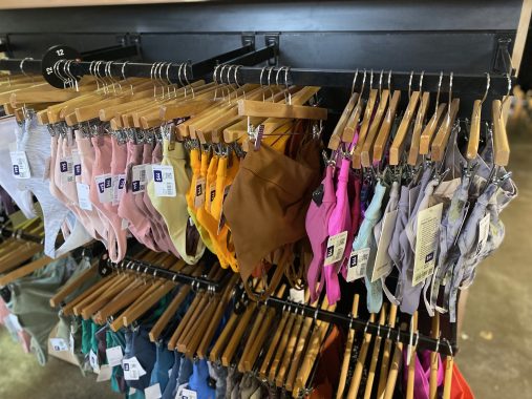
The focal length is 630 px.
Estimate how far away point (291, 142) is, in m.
1.103
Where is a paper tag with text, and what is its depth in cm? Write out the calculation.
Position in the image: (426, 243)
Edges: (418, 284), (434, 205)
Apparent size = sqrt((434 - 418)**2 + (284 - 205)**2) = 81 px
Real size ~ 12.6 cm
Depth = focal length * real size / apparent size = 630 * 12.6 / 81 = 98.0 cm
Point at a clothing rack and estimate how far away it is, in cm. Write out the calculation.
Position in the image: (289, 307)
Edges: (106, 259), (455, 351)
Apparent size = sqrt((455 - 106)**2 + (351 - 259)**2) = 361 px
Real size ~ 73.1 cm
Depth = focal length * real size / apparent size = 630 * 73.1 / 361 = 127.6 cm
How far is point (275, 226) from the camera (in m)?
1.038
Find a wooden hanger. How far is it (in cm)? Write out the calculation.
Position in the image: (362, 128)
Edges: (353, 166), (374, 88)
Apparent size = sqrt((374 - 353)**2 + (166 - 88)**2) = 81 px
Real size ~ 12.2 cm
Depth = focal length * real size / apparent size = 630 * 12.2 / 81 = 94.9 cm
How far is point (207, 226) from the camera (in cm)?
108.5
